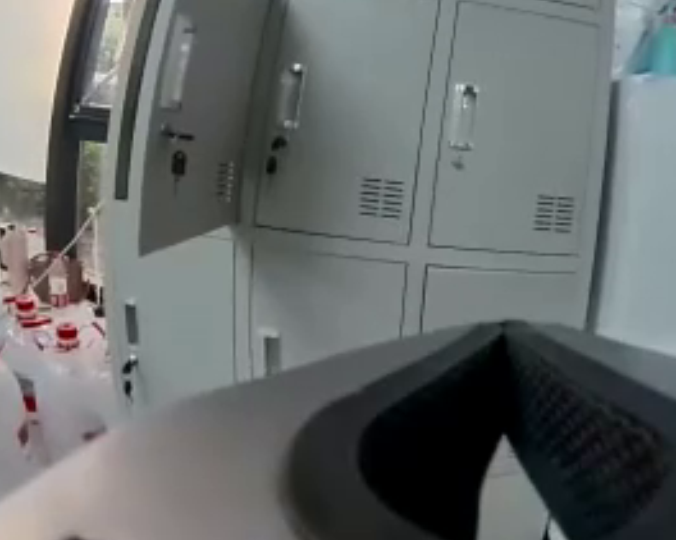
Prompt: So how far away from us is the spot at column 513, row 287 in this picture?
Response: About 61.6 cm.

Prompt: Find the depth of the spot at column 505, row 175.
Response: 57.3 cm.

Prompt: Estimate how far from the lens the spot at column 339, row 142 is.
Response: I'd say 61.7 cm.

Prompt: i need the depth for the spot at column 341, row 293
Response: Roughly 68.0 cm.

